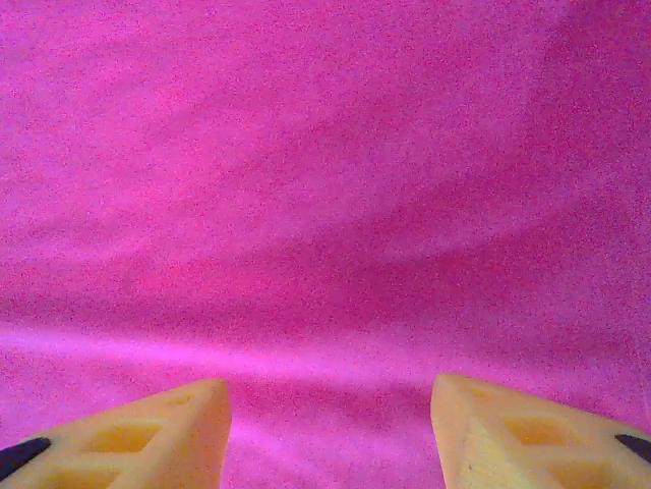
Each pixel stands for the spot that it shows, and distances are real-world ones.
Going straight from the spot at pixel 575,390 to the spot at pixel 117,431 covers 11.1 cm.
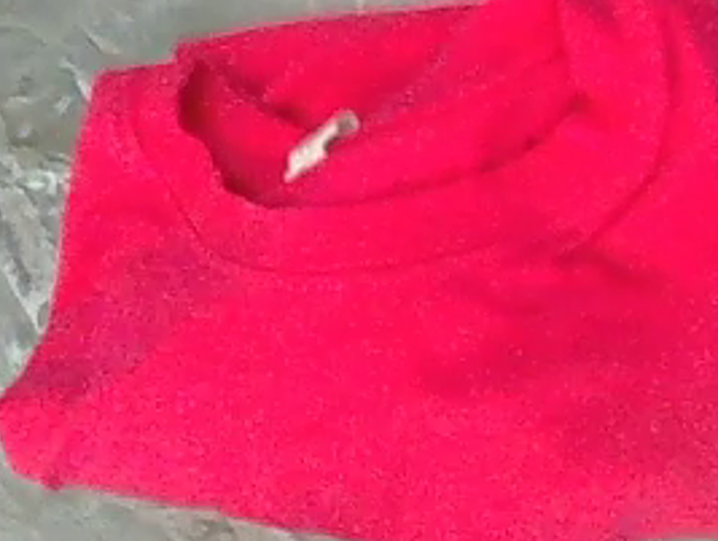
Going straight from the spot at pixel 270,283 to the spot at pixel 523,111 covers 9.2 cm.
